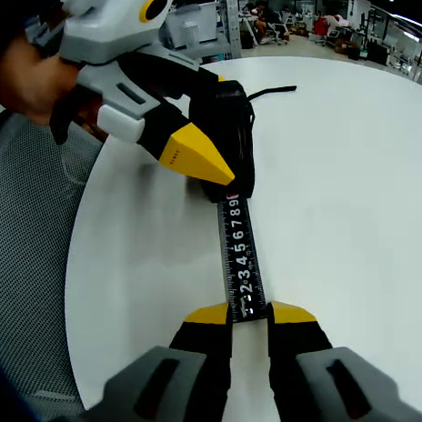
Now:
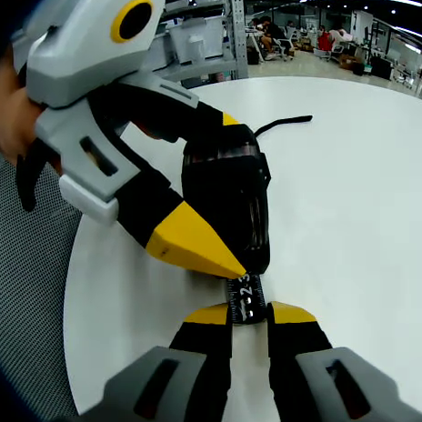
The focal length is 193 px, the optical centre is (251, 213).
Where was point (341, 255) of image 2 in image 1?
[319, 186]
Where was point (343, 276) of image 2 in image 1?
[321, 202]
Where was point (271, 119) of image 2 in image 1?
[260, 89]
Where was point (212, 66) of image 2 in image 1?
[206, 50]
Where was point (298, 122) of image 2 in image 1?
[284, 91]
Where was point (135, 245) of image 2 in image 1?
[141, 188]
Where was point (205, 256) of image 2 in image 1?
[205, 157]
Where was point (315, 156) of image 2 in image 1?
[297, 116]
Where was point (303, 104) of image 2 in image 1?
[293, 80]
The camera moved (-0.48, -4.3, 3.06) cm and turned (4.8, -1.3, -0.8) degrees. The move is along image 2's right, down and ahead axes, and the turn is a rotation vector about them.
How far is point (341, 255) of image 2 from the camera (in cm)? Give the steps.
Match in image 1: (319, 186)
Lens distortion: too large to triangulate
Depth by eye ≈ 14.0 cm
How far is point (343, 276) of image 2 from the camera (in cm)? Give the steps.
Match in image 1: (321, 202)
Lens distortion: too large to triangulate
Depth by eye ≈ 13.1 cm
